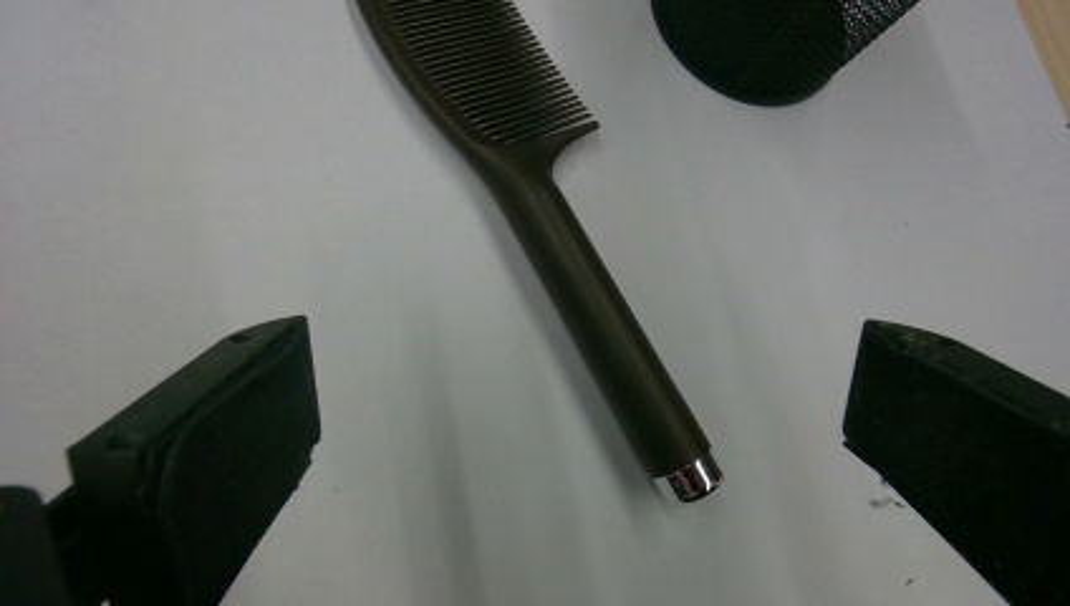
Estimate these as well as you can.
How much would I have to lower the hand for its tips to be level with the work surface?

The tips are 52 mm up.

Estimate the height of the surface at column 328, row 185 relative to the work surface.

It's 0 mm up.

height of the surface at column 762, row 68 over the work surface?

Its height is 16 mm.

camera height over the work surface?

The camera is at 159 mm.

